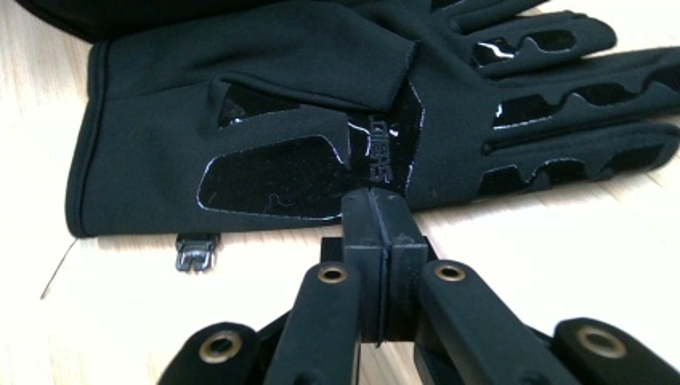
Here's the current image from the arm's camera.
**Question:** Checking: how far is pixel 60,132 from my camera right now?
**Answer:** Approx. 14.5 cm

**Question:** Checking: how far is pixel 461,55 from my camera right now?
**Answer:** Approx. 11.6 cm

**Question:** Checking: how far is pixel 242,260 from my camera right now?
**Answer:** Approx. 11.5 cm

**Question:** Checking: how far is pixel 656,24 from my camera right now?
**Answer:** Approx. 13.5 cm

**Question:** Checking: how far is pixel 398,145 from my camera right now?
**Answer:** Approx. 10.8 cm

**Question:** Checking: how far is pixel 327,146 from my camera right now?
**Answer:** Approx. 11.0 cm

